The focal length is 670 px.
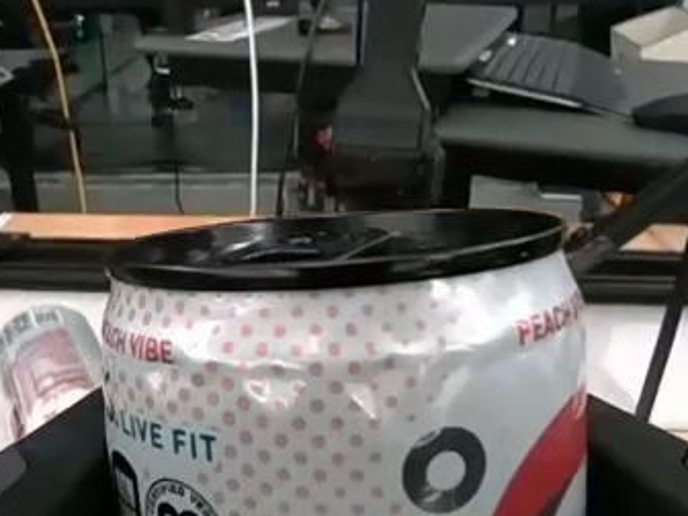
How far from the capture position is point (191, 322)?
62 mm

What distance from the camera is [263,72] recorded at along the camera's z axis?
85.7cm

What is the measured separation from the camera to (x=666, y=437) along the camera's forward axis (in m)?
0.082

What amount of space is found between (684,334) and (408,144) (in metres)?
0.256

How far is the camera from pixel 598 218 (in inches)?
22.21

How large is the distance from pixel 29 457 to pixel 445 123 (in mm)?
815

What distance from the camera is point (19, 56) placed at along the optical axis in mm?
1978

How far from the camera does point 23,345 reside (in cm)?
35.9

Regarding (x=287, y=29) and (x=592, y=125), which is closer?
(x=592, y=125)

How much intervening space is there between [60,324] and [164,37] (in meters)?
0.651

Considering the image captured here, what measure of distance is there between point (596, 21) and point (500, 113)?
10.028ft

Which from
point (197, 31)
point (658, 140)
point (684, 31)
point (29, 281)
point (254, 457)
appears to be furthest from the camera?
point (684, 31)

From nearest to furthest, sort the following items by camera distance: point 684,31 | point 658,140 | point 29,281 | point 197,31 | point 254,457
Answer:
1. point 254,457
2. point 29,281
3. point 658,140
4. point 197,31
5. point 684,31

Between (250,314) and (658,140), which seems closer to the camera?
(250,314)

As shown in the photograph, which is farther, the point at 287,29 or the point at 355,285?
the point at 287,29

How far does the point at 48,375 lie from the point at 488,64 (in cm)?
81.1

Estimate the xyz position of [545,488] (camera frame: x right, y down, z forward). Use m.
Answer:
(0.019, 0.022, 0.066)

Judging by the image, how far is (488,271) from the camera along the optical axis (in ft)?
0.214

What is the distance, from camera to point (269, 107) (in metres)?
0.887

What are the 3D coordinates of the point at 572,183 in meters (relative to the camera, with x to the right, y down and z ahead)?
(0.260, -0.086, 0.810)

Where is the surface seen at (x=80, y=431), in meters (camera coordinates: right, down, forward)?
(-0.031, 0.021, 0.075)

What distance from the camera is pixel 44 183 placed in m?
2.745

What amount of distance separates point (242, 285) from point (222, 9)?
1.020 m
